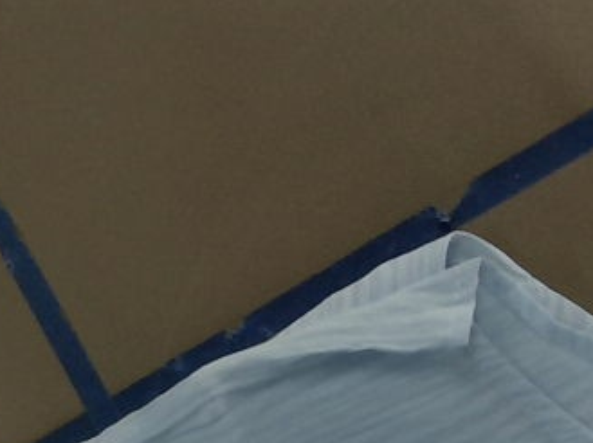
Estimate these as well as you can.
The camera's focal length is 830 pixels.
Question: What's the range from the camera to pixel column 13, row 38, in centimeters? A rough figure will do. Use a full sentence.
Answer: The distance between the lens and pixel column 13, row 38 is 28 cm.

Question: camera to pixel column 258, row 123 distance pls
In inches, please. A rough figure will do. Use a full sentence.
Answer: The camera sees pixel column 258, row 123 at a depth of 10 in.

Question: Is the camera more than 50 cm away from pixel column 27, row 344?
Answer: No.

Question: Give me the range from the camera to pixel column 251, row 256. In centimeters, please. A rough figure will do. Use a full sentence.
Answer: Seen from the camera, pixel column 251, row 256 lies at a depth of 25 cm.

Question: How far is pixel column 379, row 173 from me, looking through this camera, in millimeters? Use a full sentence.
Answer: Along the camera's viewing axis, pixel column 379, row 173 is 246 mm out.

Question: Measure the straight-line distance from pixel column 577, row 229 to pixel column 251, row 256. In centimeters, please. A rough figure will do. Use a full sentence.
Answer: The distance of pixel column 577, row 229 from pixel column 251, row 256 is about 9 cm.

